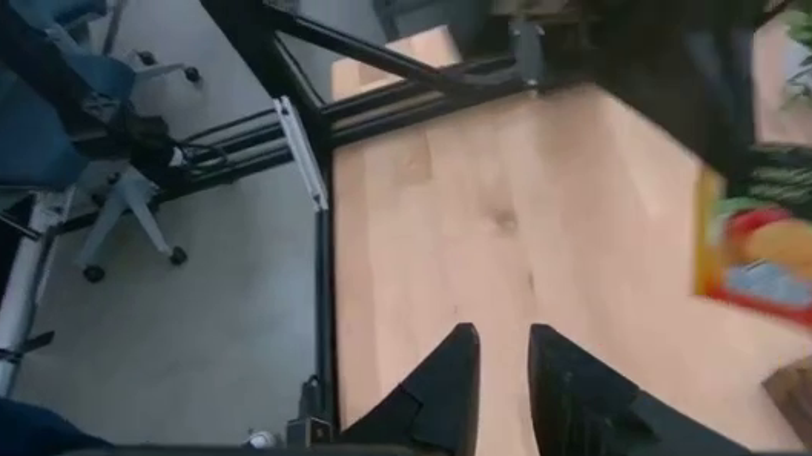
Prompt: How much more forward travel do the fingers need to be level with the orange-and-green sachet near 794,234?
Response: 8.0 cm

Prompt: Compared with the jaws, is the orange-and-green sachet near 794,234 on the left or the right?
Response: Right

